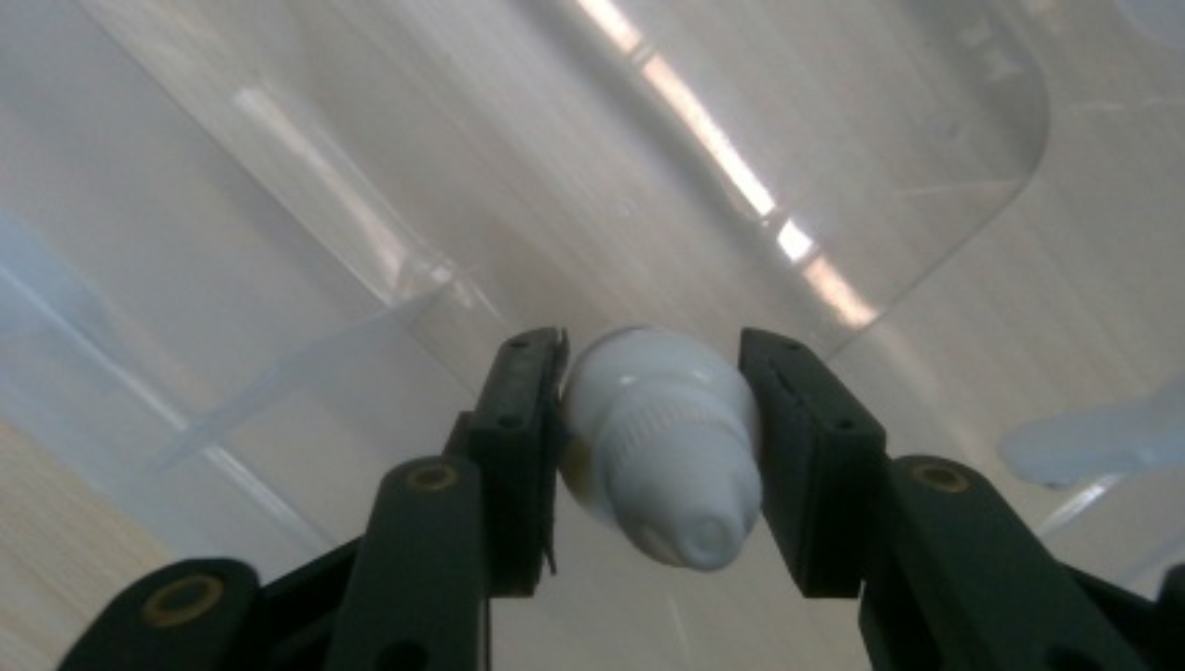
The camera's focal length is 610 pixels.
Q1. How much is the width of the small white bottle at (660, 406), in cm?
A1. 2.6 centimeters.

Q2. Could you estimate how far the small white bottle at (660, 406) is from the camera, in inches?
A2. 3.1 inches.

